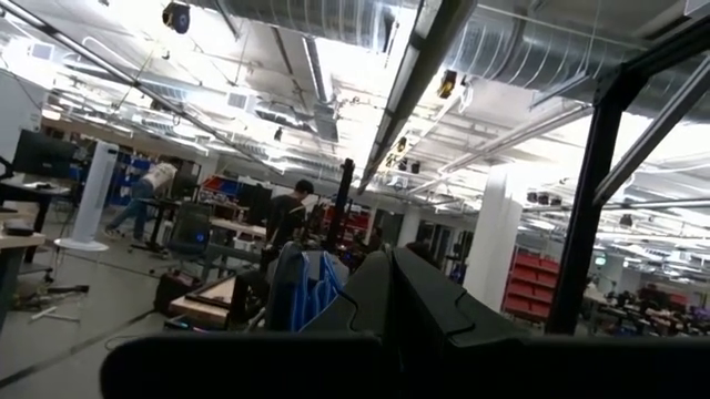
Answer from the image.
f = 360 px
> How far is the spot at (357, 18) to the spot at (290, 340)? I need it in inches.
around 103.4in
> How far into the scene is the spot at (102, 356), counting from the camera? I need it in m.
around 2.592m
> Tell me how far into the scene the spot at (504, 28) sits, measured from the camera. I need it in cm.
around 230.9cm
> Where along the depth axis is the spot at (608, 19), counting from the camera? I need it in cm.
around 225.6cm
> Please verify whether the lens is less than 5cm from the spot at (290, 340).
yes
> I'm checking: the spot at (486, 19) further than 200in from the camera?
no
